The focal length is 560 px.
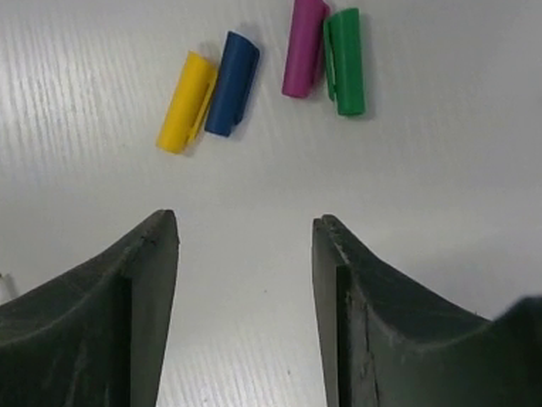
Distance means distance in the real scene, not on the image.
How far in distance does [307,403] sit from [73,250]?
4.64 inches

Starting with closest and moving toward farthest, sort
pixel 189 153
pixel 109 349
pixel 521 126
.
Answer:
pixel 109 349 → pixel 521 126 → pixel 189 153

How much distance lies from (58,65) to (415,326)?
0.215 m

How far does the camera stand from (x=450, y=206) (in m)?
0.219

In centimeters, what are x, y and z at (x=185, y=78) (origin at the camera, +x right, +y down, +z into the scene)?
(-3.5, -5.1, 22.4)

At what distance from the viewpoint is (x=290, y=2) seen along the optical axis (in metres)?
0.223

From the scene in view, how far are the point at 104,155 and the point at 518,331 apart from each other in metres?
0.225

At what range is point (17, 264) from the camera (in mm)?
248

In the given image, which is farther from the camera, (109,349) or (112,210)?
(112,210)

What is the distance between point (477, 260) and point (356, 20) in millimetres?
104

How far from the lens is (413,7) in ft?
0.707

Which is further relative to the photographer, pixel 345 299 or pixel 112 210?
pixel 112 210

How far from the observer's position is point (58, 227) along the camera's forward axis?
24.4 cm

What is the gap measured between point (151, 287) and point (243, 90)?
0.133 meters

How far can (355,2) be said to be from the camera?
0.219m

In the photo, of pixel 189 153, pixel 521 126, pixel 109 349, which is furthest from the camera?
pixel 189 153

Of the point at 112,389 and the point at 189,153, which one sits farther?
the point at 189,153

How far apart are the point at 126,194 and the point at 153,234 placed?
0.391 feet

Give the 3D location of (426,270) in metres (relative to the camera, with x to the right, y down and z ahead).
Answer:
(0.061, 0.026, 0.222)

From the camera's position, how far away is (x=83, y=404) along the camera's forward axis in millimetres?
69

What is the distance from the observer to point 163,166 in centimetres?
23.6

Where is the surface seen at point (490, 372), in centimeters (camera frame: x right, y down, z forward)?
(1.3, 1.0, 3.5)

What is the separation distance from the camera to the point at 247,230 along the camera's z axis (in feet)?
0.760
